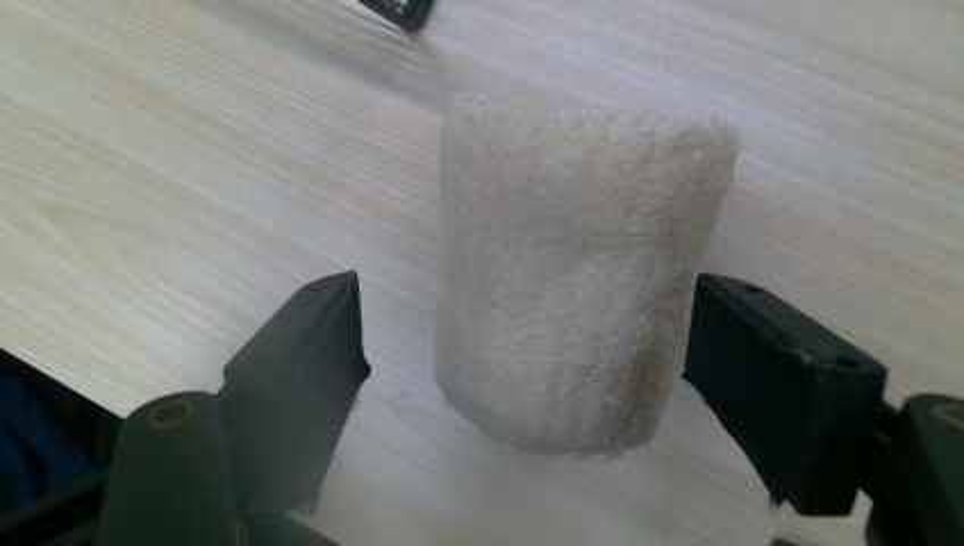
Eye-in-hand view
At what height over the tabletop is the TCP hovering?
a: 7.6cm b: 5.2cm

b

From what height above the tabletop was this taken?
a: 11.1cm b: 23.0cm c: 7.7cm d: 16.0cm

d

